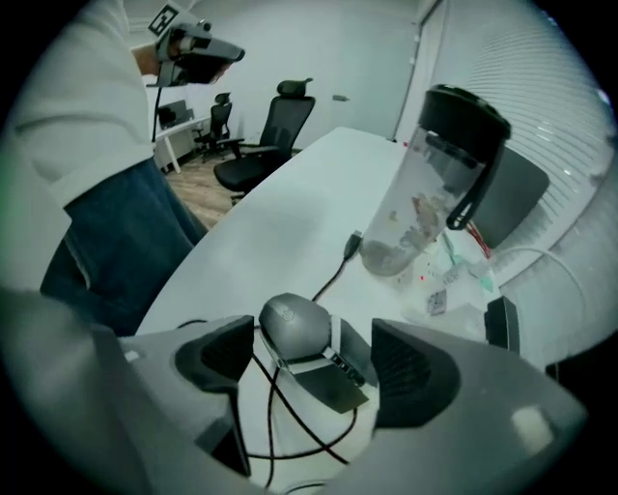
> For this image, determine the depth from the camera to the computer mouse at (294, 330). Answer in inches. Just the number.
3.7
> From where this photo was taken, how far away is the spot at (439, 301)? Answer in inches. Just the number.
4.5
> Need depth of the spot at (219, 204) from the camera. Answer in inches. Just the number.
56.4
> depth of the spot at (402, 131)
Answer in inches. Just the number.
55.0
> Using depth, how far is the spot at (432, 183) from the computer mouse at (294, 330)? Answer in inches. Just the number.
5.8
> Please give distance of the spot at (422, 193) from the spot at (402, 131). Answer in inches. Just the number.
87.4
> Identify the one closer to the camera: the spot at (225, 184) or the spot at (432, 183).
spot at (432, 183)
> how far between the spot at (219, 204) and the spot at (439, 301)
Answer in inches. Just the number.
71.5
